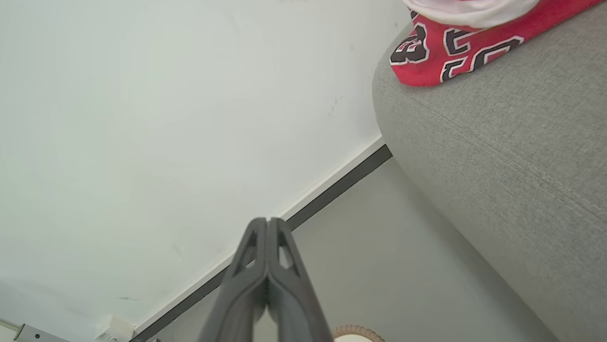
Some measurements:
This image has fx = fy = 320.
How far from the camera would you say the spot at (485, 143) is in millimetres? Leave out the unit.
Answer: 266
Distance from the spot at (485, 143) to the spot at (319, 71) in millimetres? Leave out the unit.
Answer: 484
Please report the distance between the lens and the spot at (314, 18). Use millimetres. Leave out the unit.
Answer: 647
100mm — is the spot at (558, 99) closer than that to the camera?
Answer: no
Which is the closer of the two, the spot at (265, 106) or the spot at (562, 66)?
Answer: spot at (562, 66)
